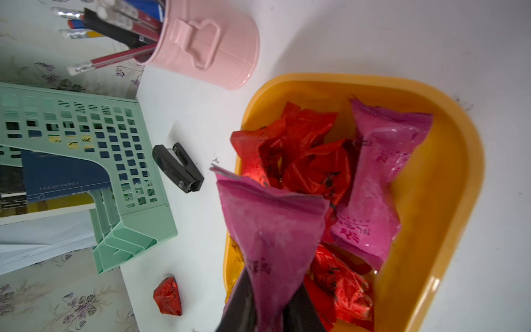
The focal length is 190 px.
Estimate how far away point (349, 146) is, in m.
0.14
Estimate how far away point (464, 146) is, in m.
0.10
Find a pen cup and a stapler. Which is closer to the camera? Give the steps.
Pen cup: at (207, 46), depth: about 18.2 cm
Stapler: at (177, 168), depth: about 31.3 cm
Compare the depths: 18.2 < 31.3
Closer: pen cup
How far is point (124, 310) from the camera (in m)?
0.67
